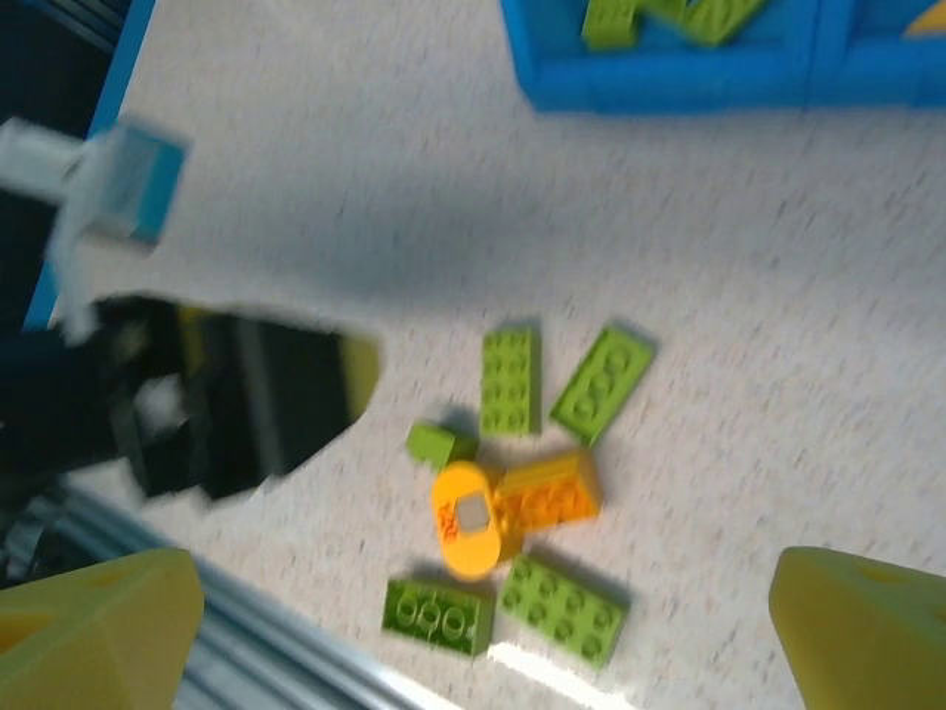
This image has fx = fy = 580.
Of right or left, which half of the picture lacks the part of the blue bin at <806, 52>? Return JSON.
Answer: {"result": "left"}
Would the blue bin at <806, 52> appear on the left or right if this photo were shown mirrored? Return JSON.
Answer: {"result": "left"}
